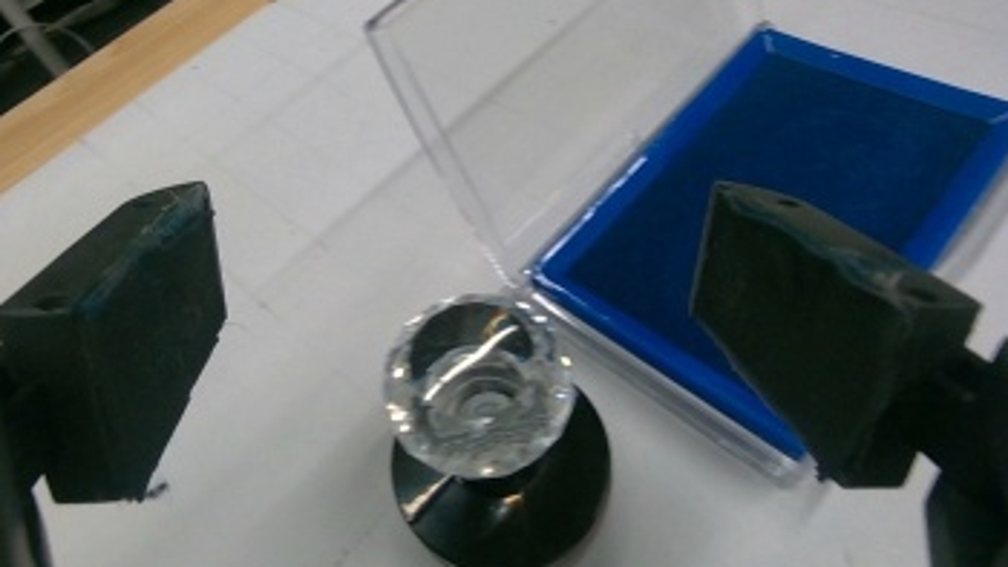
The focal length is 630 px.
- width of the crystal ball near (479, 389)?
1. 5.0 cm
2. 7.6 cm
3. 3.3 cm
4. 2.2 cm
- 3. 3.3 cm
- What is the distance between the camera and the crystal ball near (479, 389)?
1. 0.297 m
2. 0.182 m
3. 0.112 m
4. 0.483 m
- 3. 0.112 m
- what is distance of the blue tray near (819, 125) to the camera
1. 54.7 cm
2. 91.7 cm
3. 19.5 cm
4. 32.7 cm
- 3. 19.5 cm
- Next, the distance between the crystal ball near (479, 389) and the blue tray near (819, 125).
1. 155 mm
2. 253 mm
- 1. 155 mm
